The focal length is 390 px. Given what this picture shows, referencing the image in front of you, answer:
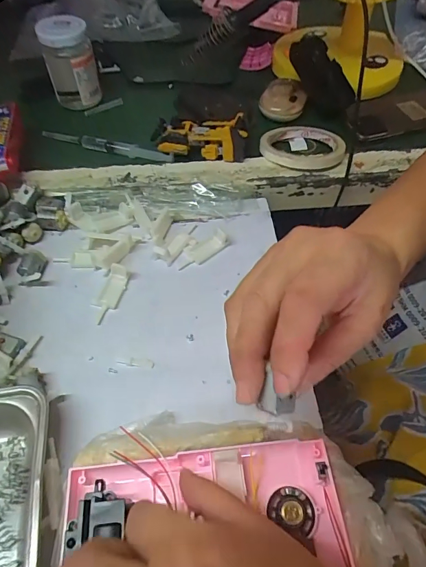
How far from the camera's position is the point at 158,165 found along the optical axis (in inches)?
17.94

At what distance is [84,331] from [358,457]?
0.885 feet

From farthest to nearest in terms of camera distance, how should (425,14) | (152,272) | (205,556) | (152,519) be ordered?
(425,14), (152,272), (152,519), (205,556)

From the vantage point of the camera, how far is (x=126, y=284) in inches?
14.71

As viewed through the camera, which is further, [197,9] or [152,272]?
[197,9]

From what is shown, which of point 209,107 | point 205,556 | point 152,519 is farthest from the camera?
point 209,107

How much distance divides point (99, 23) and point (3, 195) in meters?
0.379

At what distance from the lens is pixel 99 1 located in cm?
65.8

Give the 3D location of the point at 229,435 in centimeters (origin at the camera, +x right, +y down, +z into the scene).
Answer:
(1.0, 9.9, 25.3)

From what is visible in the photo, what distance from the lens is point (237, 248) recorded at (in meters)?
0.399

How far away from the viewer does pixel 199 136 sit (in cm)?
46.4

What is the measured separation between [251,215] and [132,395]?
0.225m

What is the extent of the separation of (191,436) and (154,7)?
2.376ft

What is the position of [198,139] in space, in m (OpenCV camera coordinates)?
(-0.018, -0.172, 0.462)

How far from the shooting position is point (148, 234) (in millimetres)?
404

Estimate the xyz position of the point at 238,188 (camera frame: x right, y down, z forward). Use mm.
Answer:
(28, -105, 429)

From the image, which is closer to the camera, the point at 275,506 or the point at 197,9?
the point at 275,506

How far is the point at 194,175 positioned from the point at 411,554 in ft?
1.234

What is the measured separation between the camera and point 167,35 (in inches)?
24.81

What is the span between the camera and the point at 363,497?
0.239 metres

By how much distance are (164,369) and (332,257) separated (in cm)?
18.8

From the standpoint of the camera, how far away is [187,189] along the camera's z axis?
43.0 centimetres

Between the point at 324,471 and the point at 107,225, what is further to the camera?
the point at 107,225
